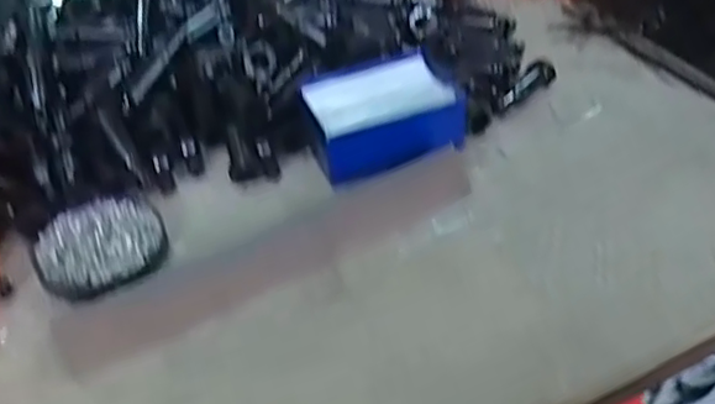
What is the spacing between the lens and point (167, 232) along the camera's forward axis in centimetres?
51.6

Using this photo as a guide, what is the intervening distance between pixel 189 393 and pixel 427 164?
231mm

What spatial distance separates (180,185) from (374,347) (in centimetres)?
21.3

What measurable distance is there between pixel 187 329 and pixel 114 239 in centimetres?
9.9

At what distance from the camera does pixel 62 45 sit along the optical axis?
612mm

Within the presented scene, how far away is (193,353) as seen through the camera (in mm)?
432

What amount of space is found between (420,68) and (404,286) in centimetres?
19.9

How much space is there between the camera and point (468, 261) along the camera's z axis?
477mm

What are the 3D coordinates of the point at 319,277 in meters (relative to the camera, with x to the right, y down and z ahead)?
(-0.024, 0.048, 0.475)

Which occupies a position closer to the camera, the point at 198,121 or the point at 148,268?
the point at 148,268

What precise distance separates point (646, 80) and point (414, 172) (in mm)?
237

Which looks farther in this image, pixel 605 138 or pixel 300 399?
pixel 605 138

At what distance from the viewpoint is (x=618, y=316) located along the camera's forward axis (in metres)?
0.439

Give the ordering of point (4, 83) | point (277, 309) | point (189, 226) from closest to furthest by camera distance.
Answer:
1. point (277, 309)
2. point (189, 226)
3. point (4, 83)

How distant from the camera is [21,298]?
479 mm

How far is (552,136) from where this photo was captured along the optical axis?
0.573 metres

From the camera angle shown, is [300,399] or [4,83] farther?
[4,83]

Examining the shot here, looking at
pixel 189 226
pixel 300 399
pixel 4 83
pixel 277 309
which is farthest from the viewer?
pixel 4 83

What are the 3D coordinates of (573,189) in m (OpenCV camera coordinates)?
(0.150, -0.009, 0.517)

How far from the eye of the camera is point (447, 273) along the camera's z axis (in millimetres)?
469

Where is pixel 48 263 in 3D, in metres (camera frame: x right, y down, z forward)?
(-0.200, 0.040, 0.485)

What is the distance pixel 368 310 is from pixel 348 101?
0.553 feet

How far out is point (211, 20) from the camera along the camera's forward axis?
0.610m
